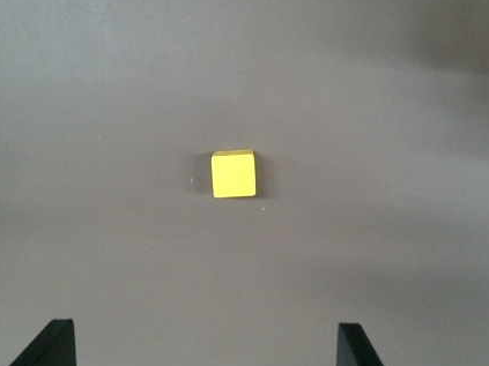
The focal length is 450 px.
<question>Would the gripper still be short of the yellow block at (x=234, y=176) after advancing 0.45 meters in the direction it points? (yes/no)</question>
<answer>no</answer>
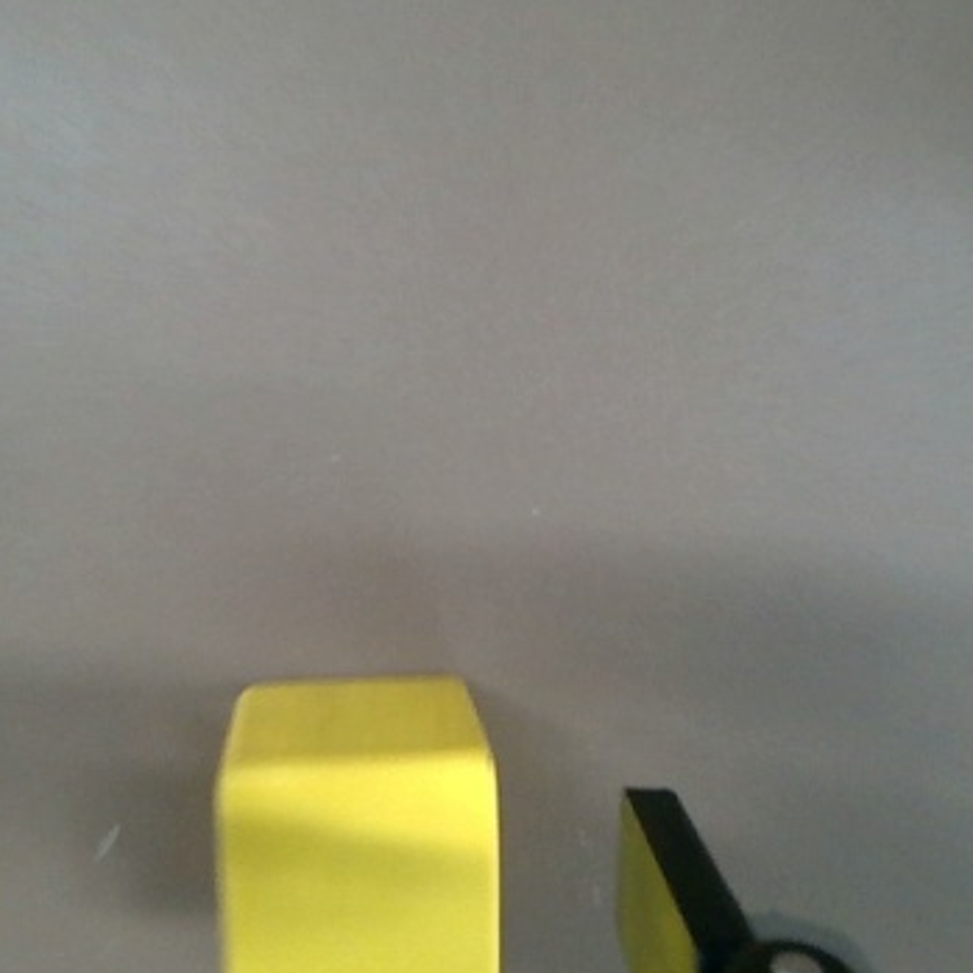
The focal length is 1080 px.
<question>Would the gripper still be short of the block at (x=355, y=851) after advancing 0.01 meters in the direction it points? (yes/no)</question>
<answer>yes</answer>
